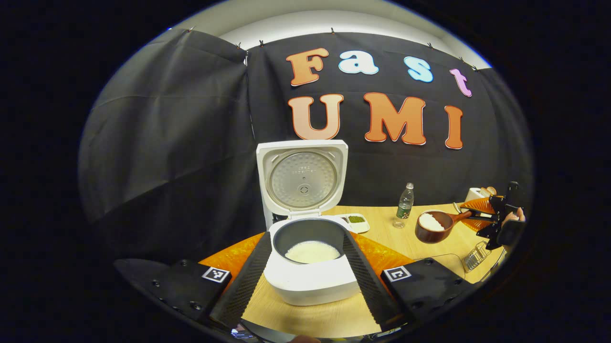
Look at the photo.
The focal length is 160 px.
(1) depth from camera for the rice cooker at 309,257
Use centimetres. Roughly is fine. Don't use digits.
Solution: Thirty-nine centimetres
(2) depth from camera for the surface at 332,238
Use centimetres. Roughly is fine. Don't use digits.
Solution: Forty-three centimetres
(3) depth from camera for the surface at 244,218
Use centimetres. Roughly is fine. Don't use digits.
Solution: Eighty-nine centimetres
(4) depth from camera for the surface at 258,112
Use centimetres. Roughly is fine. Don't use digits.
Solution: Ninety-two centimetres
(5) depth from camera for the surface at 323,100
Use centimetres. Roughly is fine. Don't use digits.
Solution: Seventy-six centimetres
(6) depth from camera for the surface at 233,233
Use centimetres. Roughly is fine. Don't use digits.
Solution: Seventy-eight centimetres
(7) From this vantage point, how far off is the surface at 278,178? Use centimetres. Roughly is fine. Don't use digits.
Solution: Forty centimetres
(8) The surface at 433,146 — depth? Use centimetres. Roughly is fine. Don't use digits.
Solution: Sixty-one centimetres
